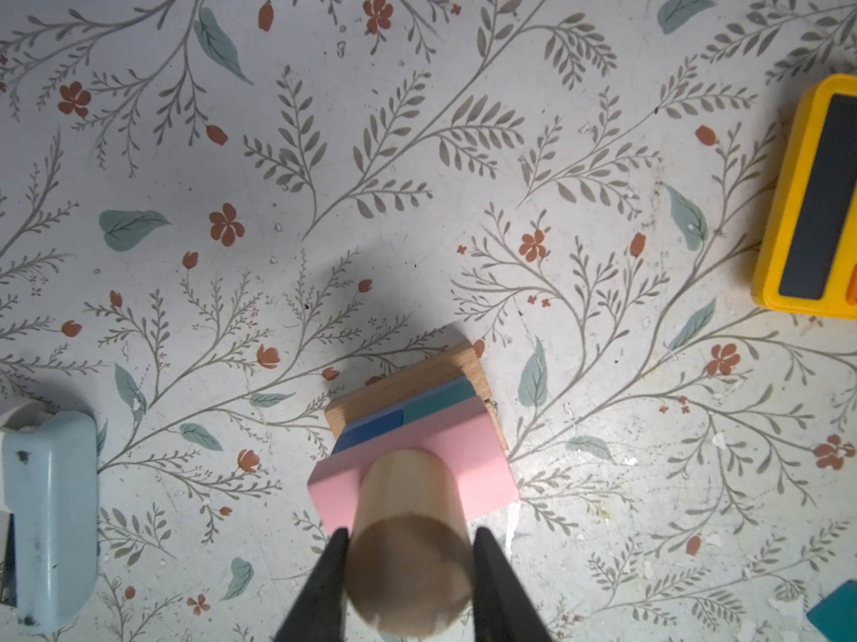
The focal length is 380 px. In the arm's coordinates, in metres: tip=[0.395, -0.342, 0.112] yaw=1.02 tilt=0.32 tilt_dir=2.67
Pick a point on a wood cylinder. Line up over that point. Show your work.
Wood cylinder: at (408, 557)
Going straight down, the gripper lands at: (407, 553)
Offset right in the picture ≈ 0.000 m
Offset up in the picture ≈ 0.007 m
Picture right, in the arm's axes = (cos(yaw), sin(yaw)) = (cos(1.02), sin(1.02)) = (0.523, 0.852)
Picture up, in the arm's axes = (-sin(yaw), cos(yaw)) = (-0.852, 0.523)
Move = offset right × picture right + offset up × picture up = 0.000 × (0.523, 0.852) + 0.007 × (-0.852, 0.523) = (-0.006, 0.004) m
New position = tip + move = (0.395, -0.342) + (-0.006, 0.004) = (0.389, -0.338) m
Distance to move = √((-0.006)² + 0.004²) = 0.007 m
Lined up before the move (within 0.02 m)? 0.007 < 0.02, so yes
